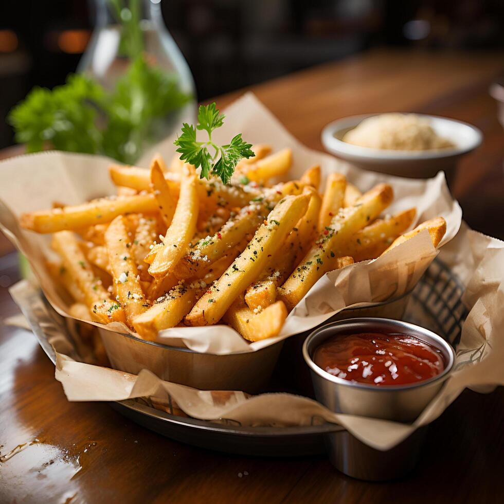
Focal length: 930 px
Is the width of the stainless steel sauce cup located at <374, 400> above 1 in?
Yes.
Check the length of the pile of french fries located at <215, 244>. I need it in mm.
Lengthwise, the pile of french fries located at <215, 244> comes in at around 185 mm.
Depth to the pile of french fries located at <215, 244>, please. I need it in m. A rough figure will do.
From where the picture was taken, the pile of french fries located at <215, 244> is about 0.42 m away.
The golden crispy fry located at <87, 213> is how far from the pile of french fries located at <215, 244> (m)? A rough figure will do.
The segment joining the pile of french fries located at <215, 244> and the golden crispy fry located at <87, 213> has a length of 0.08 m.
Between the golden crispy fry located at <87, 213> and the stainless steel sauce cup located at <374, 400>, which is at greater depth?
Between the golden crispy fry located at <87, 213> and the stainless steel sauce cup located at <374, 400>, the greater distance from the camera belongs to the golden crispy fry.
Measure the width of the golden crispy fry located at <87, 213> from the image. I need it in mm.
The breadth of the golden crispy fry located at <87, 213> is about 11 mm.
